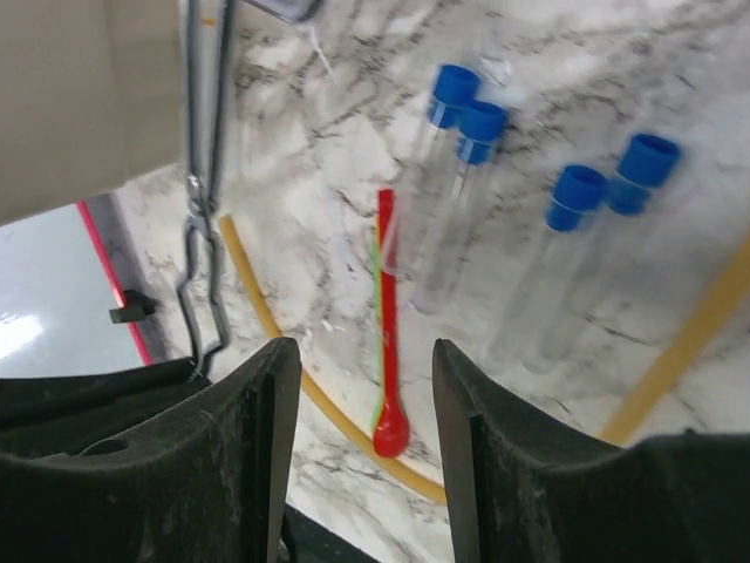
What's the approach distance from the fingertips to the amber rubber tube near (411,480), in inches?
Answer:
Roughly 0.5 in.
Relative to the hand, does the amber rubber tube near (411,480) fall on the left or right?
Answer:
Right.
